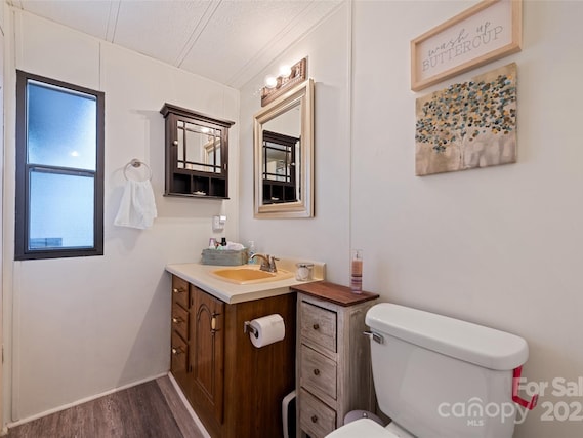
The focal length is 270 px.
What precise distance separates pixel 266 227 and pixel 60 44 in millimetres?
1809

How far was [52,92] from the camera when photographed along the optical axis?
1752mm

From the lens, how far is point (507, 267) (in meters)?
0.97

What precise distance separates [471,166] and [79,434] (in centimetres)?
247

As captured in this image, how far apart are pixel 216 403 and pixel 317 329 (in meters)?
0.68

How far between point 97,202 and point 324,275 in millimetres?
1625

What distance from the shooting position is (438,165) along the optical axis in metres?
1.14

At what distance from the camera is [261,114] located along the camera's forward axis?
2.11 meters

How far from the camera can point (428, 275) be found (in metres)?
1.18

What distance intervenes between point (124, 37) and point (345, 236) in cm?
202

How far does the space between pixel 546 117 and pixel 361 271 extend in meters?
0.90

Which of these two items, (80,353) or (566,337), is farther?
(80,353)

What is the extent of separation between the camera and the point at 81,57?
5.92 ft

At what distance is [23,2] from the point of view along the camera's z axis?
155 centimetres

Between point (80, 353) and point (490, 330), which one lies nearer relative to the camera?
point (490, 330)

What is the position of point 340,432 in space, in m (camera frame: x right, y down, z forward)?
(0.17, 0.75, 0.94)

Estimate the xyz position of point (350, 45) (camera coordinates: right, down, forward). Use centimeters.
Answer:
(33, -97, 151)

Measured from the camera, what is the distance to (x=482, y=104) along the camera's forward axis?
1015 mm

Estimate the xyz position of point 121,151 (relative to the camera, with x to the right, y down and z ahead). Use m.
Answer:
(-1.24, -0.49, 1.95)

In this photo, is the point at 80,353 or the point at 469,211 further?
the point at 80,353

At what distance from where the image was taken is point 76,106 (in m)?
1.83

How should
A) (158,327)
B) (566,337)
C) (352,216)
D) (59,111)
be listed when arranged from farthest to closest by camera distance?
(158,327)
(59,111)
(352,216)
(566,337)

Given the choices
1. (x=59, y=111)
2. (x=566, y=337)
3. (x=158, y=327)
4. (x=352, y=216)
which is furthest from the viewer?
(x=158, y=327)
